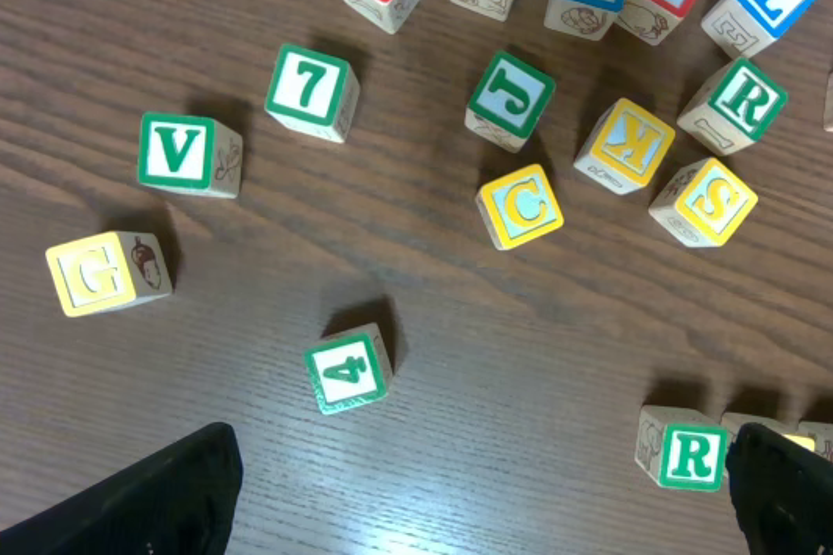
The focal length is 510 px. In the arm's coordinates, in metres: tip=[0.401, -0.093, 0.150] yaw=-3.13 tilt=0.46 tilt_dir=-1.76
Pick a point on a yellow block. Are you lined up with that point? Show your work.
Yellow block: pixel (516, 197)
Going straight down, the gripper lands at: (446, 340)
Error right in the image ≈ 0.029 m
Error up in the image ≈ 0.067 m
Image right, in the arm's axes = (cos(yaw), sin(yaw)) = (cos(-3.13), sin(-3.13)) = (-1.000, -0.012)
Image up, in the arm's axes = (-sin(yaw), cos(yaw)) = (0.012, -1.000)
Move = error right * image right + error up * image up = 0.029 * (-1.000, -0.012) + 0.067 * (0.012, -1.000) = (-0.028, -0.067) m
New position = tip + move = (0.401, -0.093) + (-0.028, -0.067) = (0.373, -0.160) m
Distance to move = sqrt((-0.028)^2 + (-0.067)^2) = 0.073 m
Lined up (within 0.02 m)? 0.073 >= 0.02, so no
